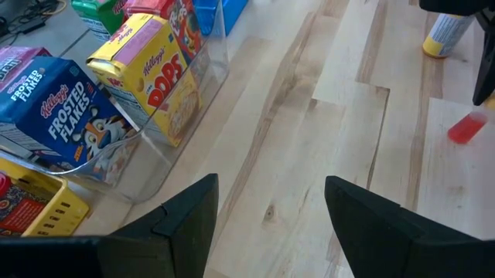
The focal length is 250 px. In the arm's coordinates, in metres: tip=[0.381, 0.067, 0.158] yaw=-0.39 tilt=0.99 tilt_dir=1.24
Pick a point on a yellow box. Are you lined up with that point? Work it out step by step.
Yellow box: pixel (138, 65)
Going straight down, the gripper lands at: (276, 258)
Gap right in the image ≈ -0.107 m
Gap up in the image ≈ 0.127 m
Image right, in the arm's axes = (cos(yaw), sin(yaw)) = (cos(-0.39), sin(-0.39)) = (0.925, -0.380)
Image up, in the arm's axes = (-sin(yaw), cos(yaw)) = (0.380, 0.925)
Move = gap right × image right + gap up × image up = -0.107 × (0.925, -0.380) + 0.127 × (0.380, 0.925) = (-0.051, 0.158) m
New position = tip + move = (0.381, 0.067) + (-0.051, 0.158) = (0.330, 0.225) m
Length of the move = √((-0.051)² + 0.158²) = 0.166 m
Lined up (within 0.02 m)? 0.166 ≥ 0.02, so no
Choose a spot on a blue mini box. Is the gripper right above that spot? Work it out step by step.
Blue mini box: pixel (63, 120)
Going straight down, the gripper lands at: (276, 258)
Gap right in the image ≈ -0.177 m
Gap up in the image ≈ 0.092 m
Image right, in the arm's axes = (cos(yaw), sin(yaw)) = (cos(-0.39), sin(-0.39)) = (0.925, -0.380)
Image up, in the arm's axes = (-sin(yaw), cos(yaw)) = (0.380, 0.925)
Move = gap right × image right + gap up × image up = -0.177 × (0.925, -0.380) + 0.092 × (0.380, 0.925) = (-0.129, 0.152) m
New position = tip + move = (0.381, 0.067) + (-0.129, 0.152) = (0.252, 0.219) m
Length of the move = √((-0.129)² + 0.152²) = 0.199 m
Lined up (within 0.02 m)? 0.199 ≥ 0.02, so no
